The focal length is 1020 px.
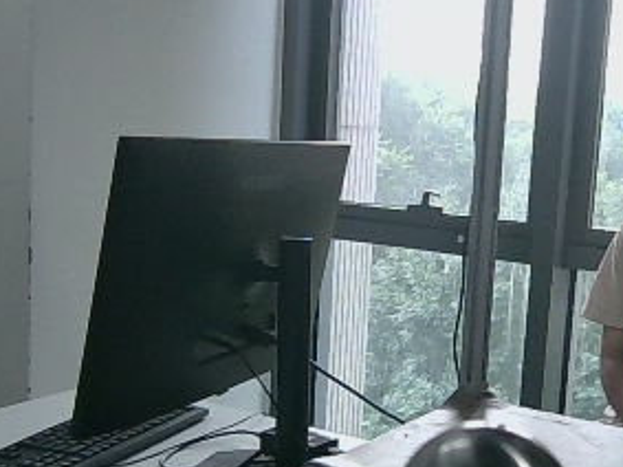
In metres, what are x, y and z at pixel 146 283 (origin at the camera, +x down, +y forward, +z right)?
(0.054, 1.116, -0.175)

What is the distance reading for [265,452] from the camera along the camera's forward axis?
1410 millimetres

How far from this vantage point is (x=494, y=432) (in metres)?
0.12

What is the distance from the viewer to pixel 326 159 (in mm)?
1426

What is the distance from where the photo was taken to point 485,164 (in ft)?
4.62

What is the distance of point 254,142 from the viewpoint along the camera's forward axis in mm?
1253

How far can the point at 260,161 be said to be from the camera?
1269 mm

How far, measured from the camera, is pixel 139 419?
1157 mm

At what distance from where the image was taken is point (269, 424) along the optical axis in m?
1.59

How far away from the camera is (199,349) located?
4.026 feet
